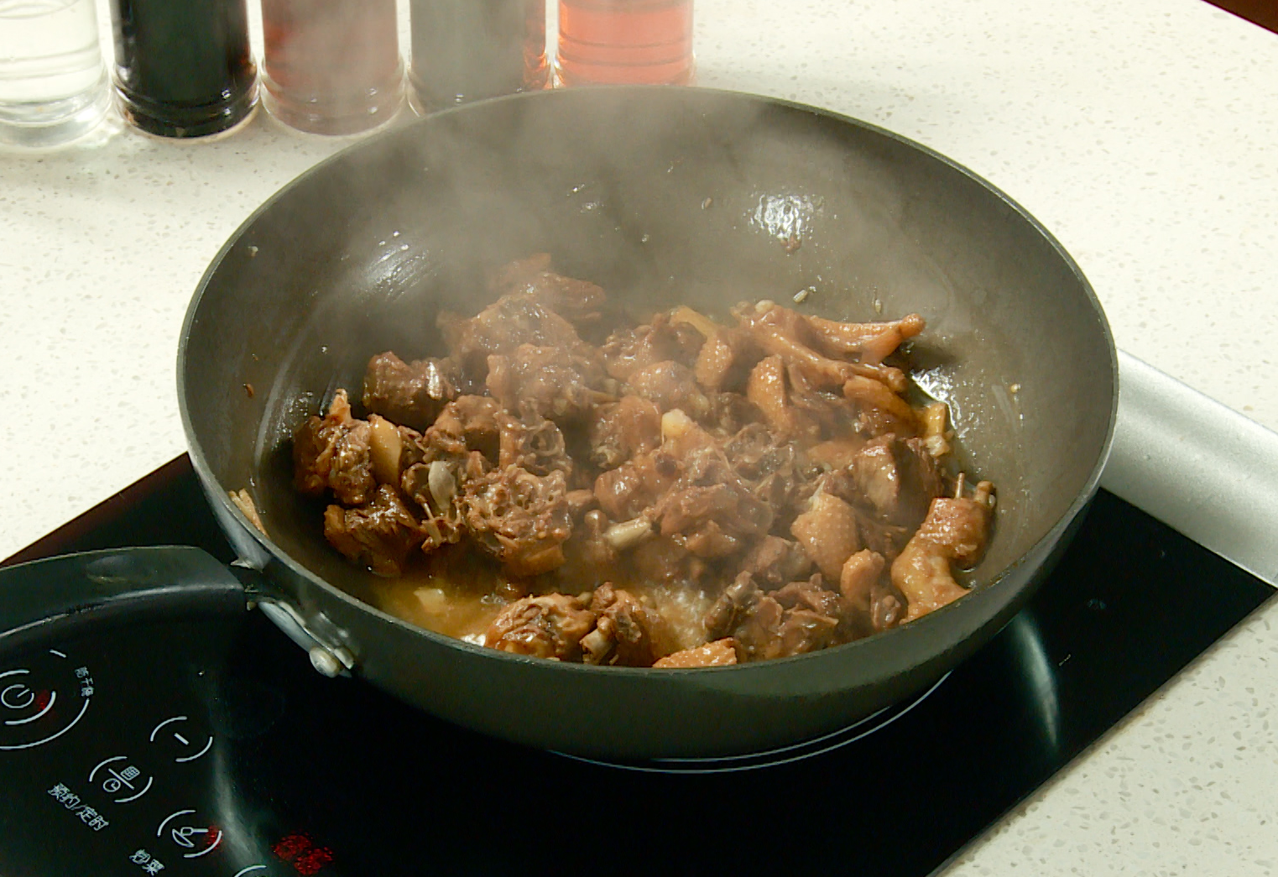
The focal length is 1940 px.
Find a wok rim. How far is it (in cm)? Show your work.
Pixel: (649, 674)
Opposite edges: (176, 373), (1116, 399)
Span in the image = √((1116 - 176)² + (399 - 373)²) = 940 px
True span ≈ 27.8 cm
Depth = focal length × true span / span in the image = 1940 × 27.8 / 940 = 57.4 cm
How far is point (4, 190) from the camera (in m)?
0.808
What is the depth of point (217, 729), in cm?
60.6
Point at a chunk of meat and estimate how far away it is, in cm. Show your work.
Pixel: (801, 347)
Opposite edges: (732, 310), (901, 391)
Span in the image = √((901 - 732)² + (391 - 310)²) = 187 px
True span ≈ 7.2 cm
Depth = focal length × true span / span in the image = 1940 × 7.2 / 187 = 74.7 cm
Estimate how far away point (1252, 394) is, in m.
0.745
